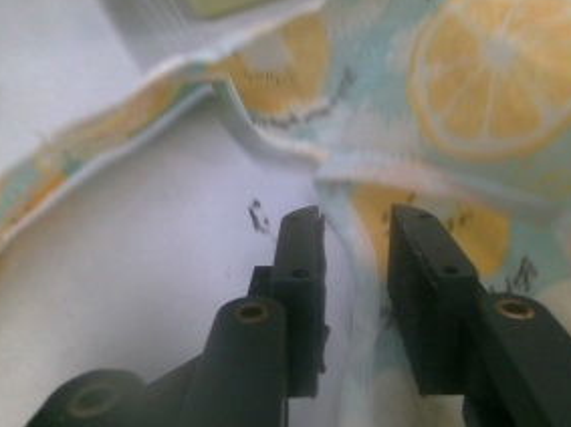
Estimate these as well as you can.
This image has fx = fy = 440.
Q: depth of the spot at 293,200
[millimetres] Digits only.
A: 140
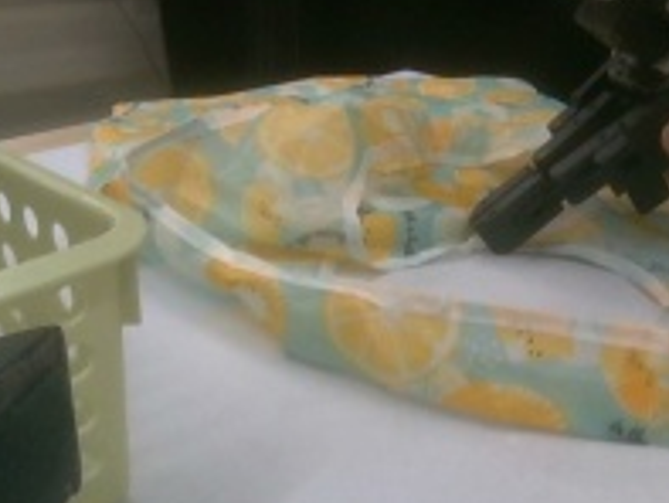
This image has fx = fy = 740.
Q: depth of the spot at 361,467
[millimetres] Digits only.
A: 215
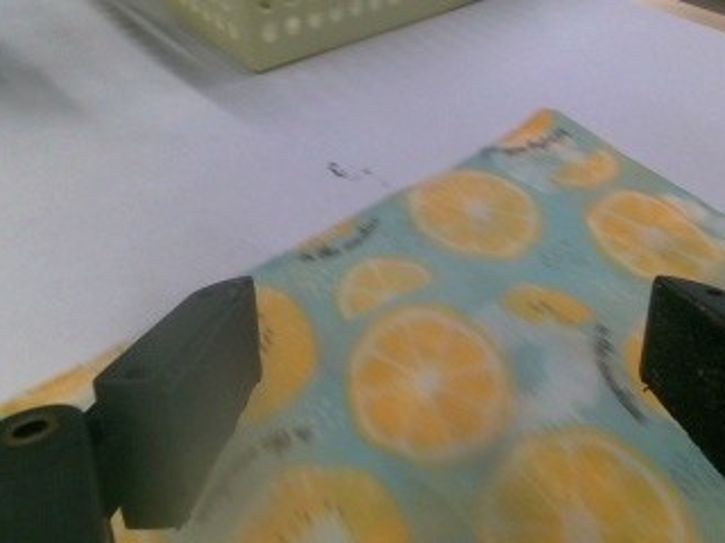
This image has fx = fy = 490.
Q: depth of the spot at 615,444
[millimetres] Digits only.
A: 134
